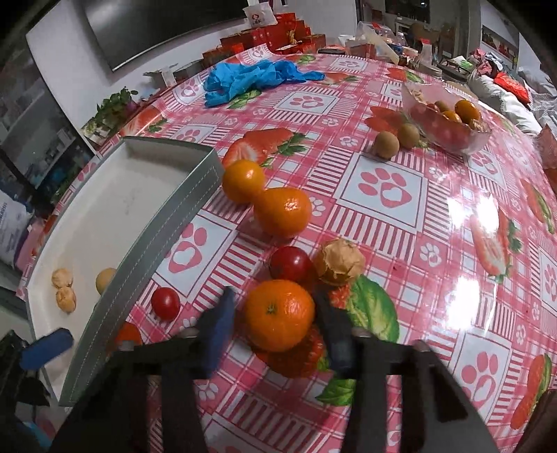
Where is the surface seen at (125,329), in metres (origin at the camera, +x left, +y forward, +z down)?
(0.121, 0.134, 0.075)

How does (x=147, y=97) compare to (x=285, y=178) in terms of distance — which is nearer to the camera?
(x=285, y=178)

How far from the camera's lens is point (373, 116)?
0.213 m

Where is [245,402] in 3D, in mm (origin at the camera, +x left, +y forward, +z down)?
(16, 100, 99)

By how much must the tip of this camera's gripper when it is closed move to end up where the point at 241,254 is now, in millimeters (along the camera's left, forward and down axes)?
(23, 21, -25)

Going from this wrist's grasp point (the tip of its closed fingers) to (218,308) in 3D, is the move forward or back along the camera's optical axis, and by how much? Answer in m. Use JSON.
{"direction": "back", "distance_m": 0.032}

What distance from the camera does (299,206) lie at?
0.130 meters

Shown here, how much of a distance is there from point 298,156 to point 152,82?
1946mm

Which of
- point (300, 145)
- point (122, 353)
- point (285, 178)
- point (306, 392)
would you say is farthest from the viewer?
point (300, 145)

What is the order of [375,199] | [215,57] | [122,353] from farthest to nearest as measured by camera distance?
[215,57] > [375,199] > [122,353]

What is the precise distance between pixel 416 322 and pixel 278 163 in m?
0.171

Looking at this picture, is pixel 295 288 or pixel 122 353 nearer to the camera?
pixel 122 353

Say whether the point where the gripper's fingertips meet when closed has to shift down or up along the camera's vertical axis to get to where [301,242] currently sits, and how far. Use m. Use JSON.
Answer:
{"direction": "up", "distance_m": 0.033}

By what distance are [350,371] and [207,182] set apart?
0.169 meters

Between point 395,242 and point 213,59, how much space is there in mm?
1978

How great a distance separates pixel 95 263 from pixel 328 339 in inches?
9.19

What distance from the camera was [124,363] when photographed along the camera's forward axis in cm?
5.4

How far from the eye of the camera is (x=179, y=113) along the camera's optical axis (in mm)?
306

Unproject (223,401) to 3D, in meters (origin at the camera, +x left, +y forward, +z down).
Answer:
(0.030, 0.101, 0.101)

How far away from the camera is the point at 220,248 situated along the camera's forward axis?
156 mm

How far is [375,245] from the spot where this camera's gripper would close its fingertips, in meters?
0.077

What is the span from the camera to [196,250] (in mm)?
159

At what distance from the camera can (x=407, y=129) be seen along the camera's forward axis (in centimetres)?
16.3

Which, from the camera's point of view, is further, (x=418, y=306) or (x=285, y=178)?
(x=285, y=178)

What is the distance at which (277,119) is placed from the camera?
23.3cm

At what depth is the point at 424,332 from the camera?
0.327 ft

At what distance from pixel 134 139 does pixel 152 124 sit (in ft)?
0.276
